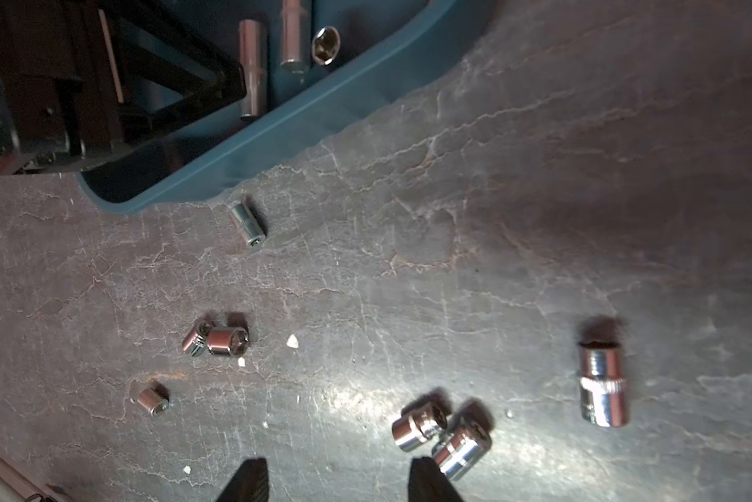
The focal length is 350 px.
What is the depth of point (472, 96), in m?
0.164
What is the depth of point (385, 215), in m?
0.190
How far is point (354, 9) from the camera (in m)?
0.182
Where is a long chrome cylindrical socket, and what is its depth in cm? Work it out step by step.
Pixel: (603, 382)
Edge pixels: (600, 342), (605, 426)
Apparent size = √((605 − 600)² + (426 − 342)²) = 84 px
Actual size ≈ 3.2 cm
Depth = focal length × actual size ÷ apparent size = 350 × 3.2 ÷ 84 = 13.3 cm
